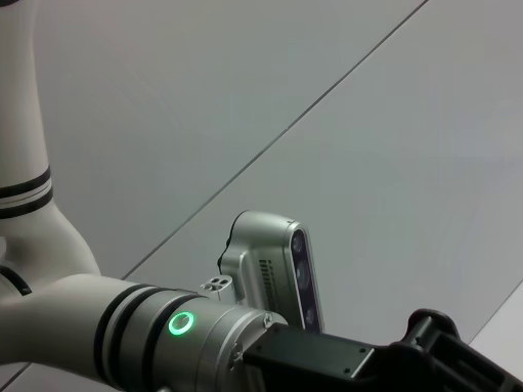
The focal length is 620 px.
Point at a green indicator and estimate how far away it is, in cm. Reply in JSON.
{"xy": [181, 322], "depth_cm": 33.3}
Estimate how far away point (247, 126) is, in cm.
67.9
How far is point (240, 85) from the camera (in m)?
0.667
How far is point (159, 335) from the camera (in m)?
0.335
